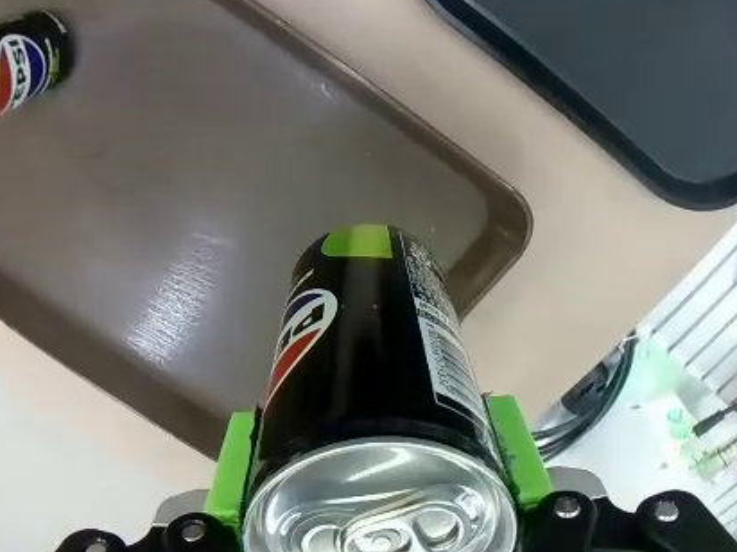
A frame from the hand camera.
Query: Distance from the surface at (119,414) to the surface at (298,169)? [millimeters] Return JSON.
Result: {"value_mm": 259}
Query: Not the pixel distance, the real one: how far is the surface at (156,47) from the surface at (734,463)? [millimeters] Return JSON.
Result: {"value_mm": 682}
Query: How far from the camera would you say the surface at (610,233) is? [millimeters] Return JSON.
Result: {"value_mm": 378}
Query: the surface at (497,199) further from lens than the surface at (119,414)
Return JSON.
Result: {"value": false}
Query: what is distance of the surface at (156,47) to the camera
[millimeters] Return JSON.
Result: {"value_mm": 339}
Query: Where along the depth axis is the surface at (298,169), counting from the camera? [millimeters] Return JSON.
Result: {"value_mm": 369}
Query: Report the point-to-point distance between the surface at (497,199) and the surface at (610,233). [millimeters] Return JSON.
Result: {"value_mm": 77}
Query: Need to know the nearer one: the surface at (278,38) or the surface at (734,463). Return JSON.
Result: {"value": "surface at (278,38)"}
